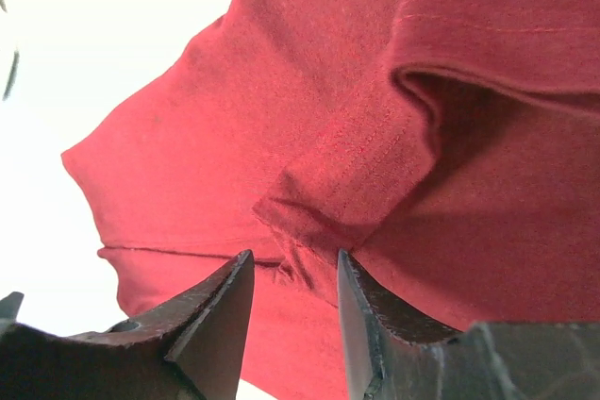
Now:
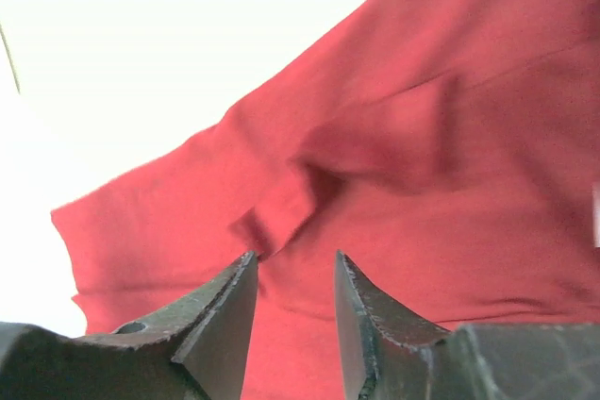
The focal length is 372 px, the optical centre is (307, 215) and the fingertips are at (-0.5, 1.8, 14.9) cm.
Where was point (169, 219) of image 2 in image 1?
[180, 169]
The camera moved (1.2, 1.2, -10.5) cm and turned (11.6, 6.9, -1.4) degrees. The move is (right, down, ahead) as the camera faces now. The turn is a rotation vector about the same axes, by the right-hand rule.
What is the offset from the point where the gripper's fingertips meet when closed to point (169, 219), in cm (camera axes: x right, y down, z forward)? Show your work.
Same point in image 1: (180, 169)
Lens distortion: small
Without the rotation = (180, 169) rotated by (-11.6, -6.9, 1.4) degrees = (129, 240)
Disparity in x = 129 - 169 = -40 px
Pixels from centre = 129 - 307 = -178 px
Depth = (focal length · move right - pixels from centre · move ahead) / disparity = (372 · 1.2 - (-178) · (-10.5)) / (-40) = (446.4 - 1869) / (-40) = -1422.6 / (-40) = 35.6 cm
Right of the camera = (x - centre x) · depth / focal length = (169 - 307) · 35.6 / 372 = -13.2 cm
Down from the camera = (y - centre y) · depth / focal length = (219 - 215) · 35.6 / 372 = 0.4 cm
From the fingertips = (right, down, depth) - fingertips = (-13.2, 0.4, 35.6) - (-0.5, 1.8, 14.9) = (-12.7, -1.4, 20.7) cm
Between the fingers? no
